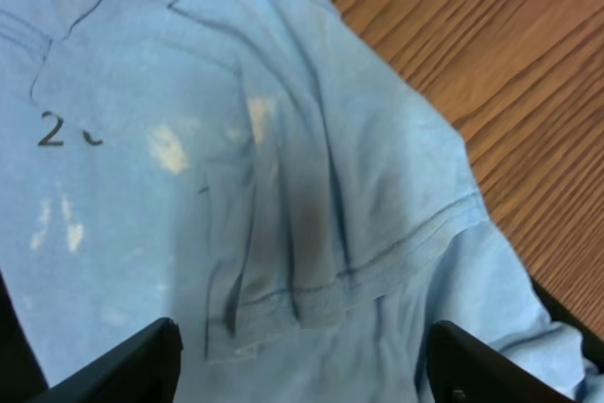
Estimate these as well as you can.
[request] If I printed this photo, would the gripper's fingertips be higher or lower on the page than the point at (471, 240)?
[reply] In the photo, the gripper's fingertips appear lower than the point at (471, 240).
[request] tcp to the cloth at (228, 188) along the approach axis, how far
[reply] I'd say 72 mm.
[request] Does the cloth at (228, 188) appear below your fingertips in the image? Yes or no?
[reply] No.
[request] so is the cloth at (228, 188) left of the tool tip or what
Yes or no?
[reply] yes
